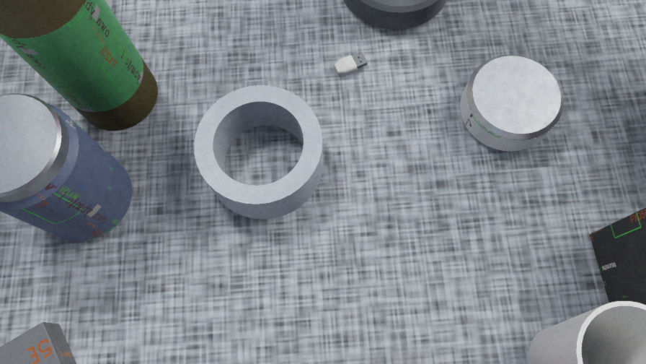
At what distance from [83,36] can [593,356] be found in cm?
45.4

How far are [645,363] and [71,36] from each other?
45.3 centimetres

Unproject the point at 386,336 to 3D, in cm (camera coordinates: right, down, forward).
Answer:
(5.2, 12.7, 42.3)

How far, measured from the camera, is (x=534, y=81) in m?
0.457

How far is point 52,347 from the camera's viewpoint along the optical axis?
1.308 feet

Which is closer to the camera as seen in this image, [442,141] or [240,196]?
[240,196]

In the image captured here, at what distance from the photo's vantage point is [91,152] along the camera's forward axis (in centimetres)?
38.6

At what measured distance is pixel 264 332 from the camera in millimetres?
426

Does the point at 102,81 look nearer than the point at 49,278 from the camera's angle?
Yes

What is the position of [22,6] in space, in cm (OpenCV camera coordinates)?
(-18.7, -10.9, 31.9)

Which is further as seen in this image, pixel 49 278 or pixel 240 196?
pixel 49 278

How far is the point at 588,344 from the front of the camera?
40.6 cm

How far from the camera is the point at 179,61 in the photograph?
51.0 cm

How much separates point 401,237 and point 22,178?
29.3cm

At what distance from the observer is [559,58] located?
503mm

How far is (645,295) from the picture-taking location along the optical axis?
14.85 inches

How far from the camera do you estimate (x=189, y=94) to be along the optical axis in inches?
19.60

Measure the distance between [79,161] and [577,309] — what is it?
0.408 metres

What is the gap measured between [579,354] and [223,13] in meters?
0.436

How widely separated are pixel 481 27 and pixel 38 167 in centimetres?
41.7

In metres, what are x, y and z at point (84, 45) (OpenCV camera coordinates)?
(-0.173, -0.099, 0.374)
